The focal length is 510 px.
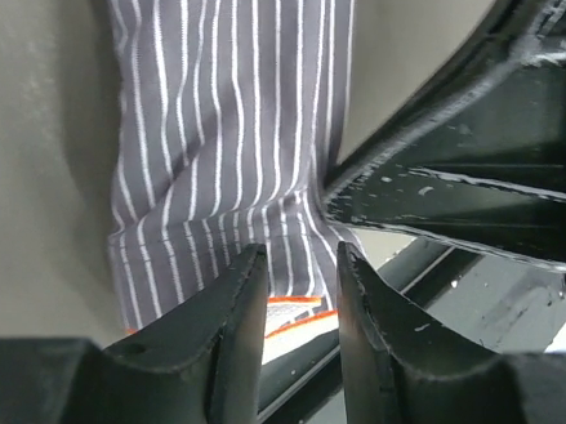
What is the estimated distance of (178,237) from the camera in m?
0.145

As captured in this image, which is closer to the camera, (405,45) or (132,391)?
(132,391)

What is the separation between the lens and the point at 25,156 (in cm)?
13.0

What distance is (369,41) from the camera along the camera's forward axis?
19.7cm

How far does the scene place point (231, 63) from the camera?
14.4 cm

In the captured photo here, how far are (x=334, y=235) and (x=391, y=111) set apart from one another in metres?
0.071

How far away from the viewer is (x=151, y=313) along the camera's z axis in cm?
14.6

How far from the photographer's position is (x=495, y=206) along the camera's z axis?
0.151 metres

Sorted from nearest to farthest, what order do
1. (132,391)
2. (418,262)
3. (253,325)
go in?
(132,391), (253,325), (418,262)

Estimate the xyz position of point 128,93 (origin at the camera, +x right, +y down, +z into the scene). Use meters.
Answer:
(-0.041, -0.031, 0.133)

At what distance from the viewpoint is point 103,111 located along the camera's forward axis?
0.139 meters

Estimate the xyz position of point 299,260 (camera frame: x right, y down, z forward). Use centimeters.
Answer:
(0.5, 1.5, 16.2)

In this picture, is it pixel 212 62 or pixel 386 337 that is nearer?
pixel 386 337

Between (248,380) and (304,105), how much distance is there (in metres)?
0.087

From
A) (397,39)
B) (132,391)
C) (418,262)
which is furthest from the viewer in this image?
(418,262)

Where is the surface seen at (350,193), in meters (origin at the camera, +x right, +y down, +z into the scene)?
(0.022, -0.006, 0.164)

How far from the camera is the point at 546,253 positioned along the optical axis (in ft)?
0.472

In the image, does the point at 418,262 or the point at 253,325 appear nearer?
the point at 253,325

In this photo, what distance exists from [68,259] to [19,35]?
0.197 ft

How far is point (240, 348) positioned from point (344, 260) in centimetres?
4.3

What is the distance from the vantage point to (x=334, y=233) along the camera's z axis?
0.173m

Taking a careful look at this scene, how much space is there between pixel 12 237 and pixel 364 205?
103 mm

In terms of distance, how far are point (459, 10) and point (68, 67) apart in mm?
178
